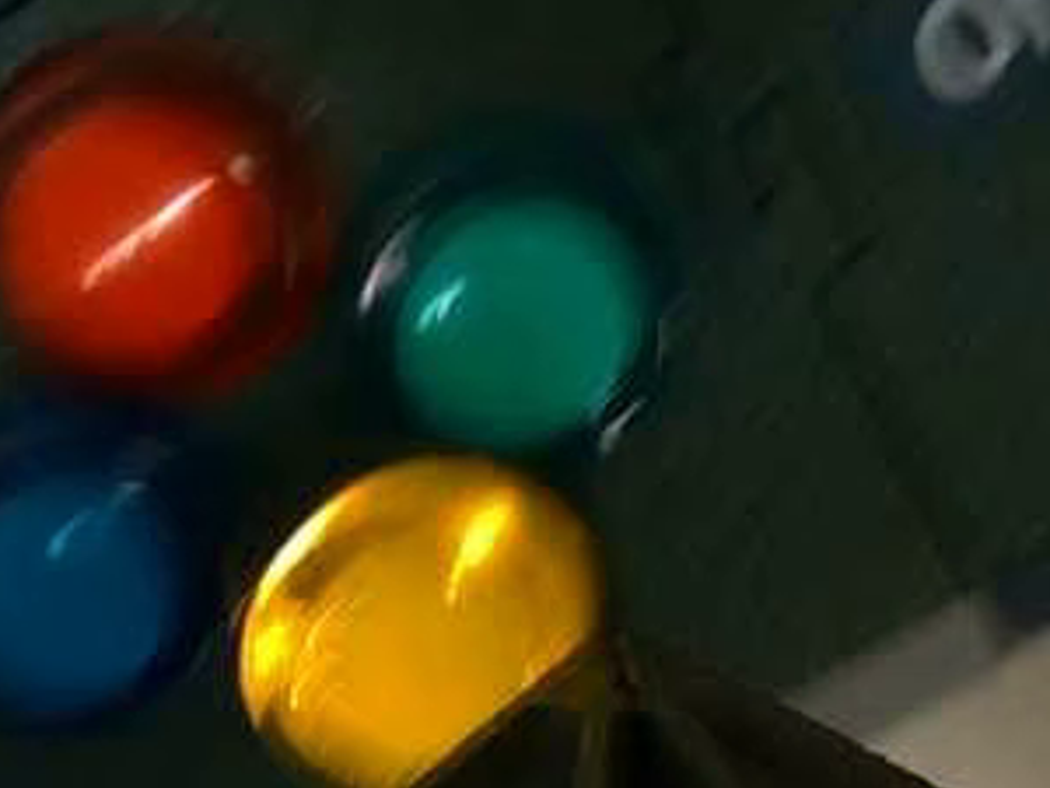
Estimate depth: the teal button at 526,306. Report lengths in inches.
5.3 inches
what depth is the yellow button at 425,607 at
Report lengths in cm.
14.2 centimetres
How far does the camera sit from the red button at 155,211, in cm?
13.0 centimetres
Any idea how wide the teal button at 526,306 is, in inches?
0.9 inches
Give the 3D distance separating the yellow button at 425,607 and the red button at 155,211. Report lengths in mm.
44 millimetres
